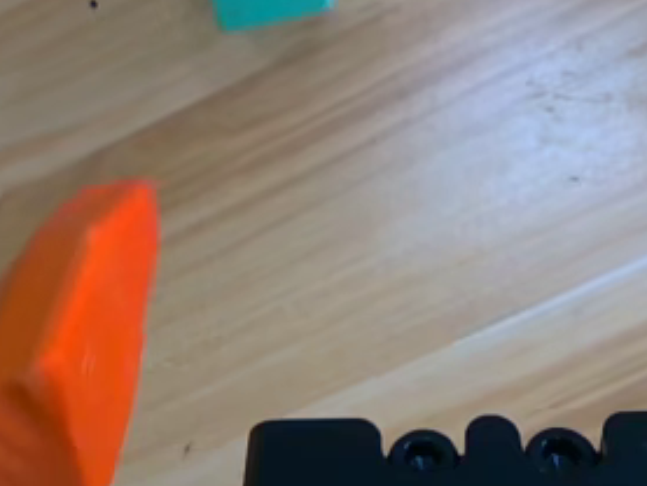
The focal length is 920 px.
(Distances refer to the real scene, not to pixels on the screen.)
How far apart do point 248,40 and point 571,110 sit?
13.2 cm

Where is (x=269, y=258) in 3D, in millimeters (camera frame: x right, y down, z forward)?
(-22, 6, 386)

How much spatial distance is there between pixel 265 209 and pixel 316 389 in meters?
0.082

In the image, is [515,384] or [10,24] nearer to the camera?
[10,24]

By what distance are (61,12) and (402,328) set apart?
0.620ft

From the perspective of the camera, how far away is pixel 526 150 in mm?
368

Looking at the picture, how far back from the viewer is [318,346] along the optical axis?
0.397 meters

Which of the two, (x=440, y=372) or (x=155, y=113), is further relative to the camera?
(x=440, y=372)

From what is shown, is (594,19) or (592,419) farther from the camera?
(592,419)

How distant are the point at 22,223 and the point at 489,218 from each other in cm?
19.2

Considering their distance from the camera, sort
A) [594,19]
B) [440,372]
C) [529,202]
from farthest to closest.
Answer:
[440,372] → [529,202] → [594,19]

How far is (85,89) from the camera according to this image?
1.208ft

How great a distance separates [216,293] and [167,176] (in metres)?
0.053

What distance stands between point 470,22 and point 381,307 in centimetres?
12.4

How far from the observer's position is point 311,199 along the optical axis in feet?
1.240

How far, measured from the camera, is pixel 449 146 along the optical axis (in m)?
0.369

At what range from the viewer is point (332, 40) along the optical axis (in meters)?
0.358

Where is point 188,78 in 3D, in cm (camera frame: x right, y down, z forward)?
(-5.4, -6.6, 36.5)

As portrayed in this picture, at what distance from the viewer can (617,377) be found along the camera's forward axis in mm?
396

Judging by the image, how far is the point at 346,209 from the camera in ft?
1.243

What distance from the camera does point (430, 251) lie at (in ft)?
1.255

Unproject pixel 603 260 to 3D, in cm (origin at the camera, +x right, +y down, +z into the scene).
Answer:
(11.7, 0.7, 38.1)

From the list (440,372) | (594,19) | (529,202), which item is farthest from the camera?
(440,372)
